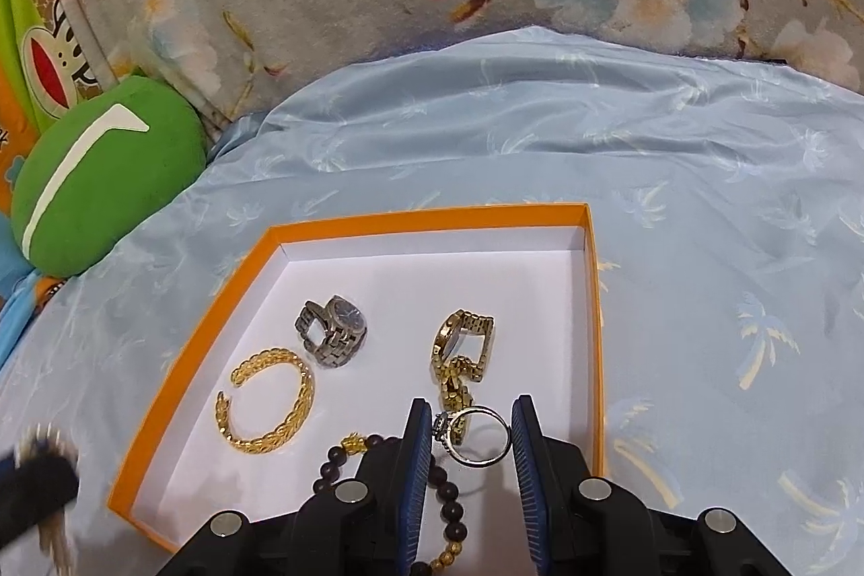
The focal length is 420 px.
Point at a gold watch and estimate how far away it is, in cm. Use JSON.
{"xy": [460, 348], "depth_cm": 19.2}
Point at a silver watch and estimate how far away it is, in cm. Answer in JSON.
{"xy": [332, 330], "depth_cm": 19.8}
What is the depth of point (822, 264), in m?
0.180
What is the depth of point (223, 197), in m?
0.372
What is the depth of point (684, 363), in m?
0.169
